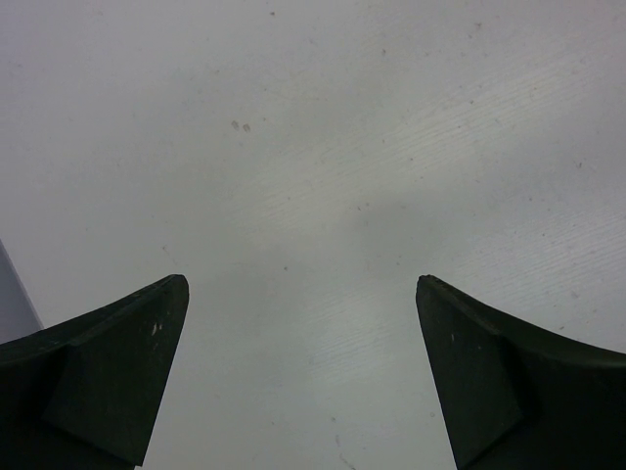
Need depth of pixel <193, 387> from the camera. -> The distance from the camera to pixel <193, 387> is 15in.
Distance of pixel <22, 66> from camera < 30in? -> Yep
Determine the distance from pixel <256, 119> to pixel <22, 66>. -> Straight-line distance, pixel <256, 119> to pixel <22, 66>: 10in.
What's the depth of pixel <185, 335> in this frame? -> By my estimate, pixel <185, 335> is 15in from the camera.
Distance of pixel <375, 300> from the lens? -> Pixel <375, 300> is at a depth of 14in.
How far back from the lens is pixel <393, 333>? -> In this image, the depth of pixel <393, 333> is roughly 14in.
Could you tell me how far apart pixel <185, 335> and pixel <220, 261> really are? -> A straight line from pixel <185, 335> to pixel <220, 261> would be 3in long.
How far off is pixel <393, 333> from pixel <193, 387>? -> The vector from pixel <193, 387> to pixel <393, 333> has a length of 8in.
